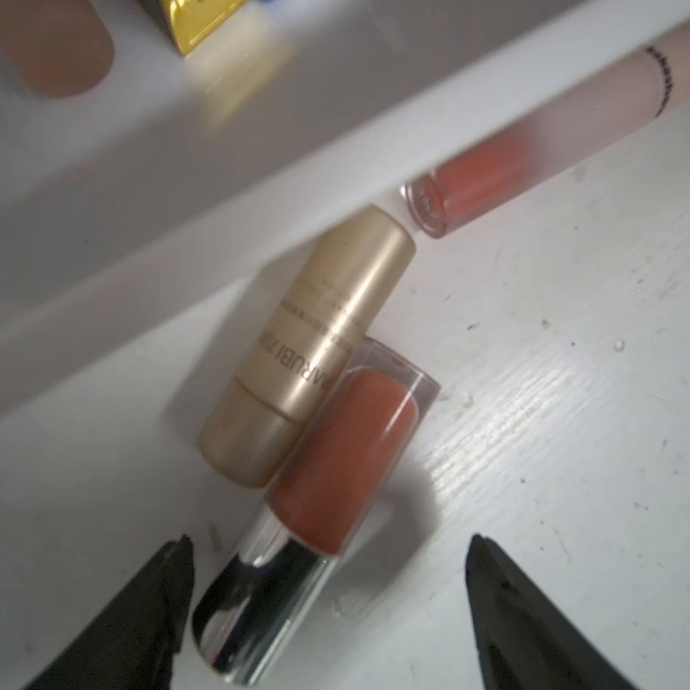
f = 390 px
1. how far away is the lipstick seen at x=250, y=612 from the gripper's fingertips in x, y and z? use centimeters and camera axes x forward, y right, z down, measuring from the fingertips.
-0.9, -1.8, 0.7
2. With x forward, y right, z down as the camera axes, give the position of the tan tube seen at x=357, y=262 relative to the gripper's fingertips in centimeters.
-0.8, 0.6, -6.6
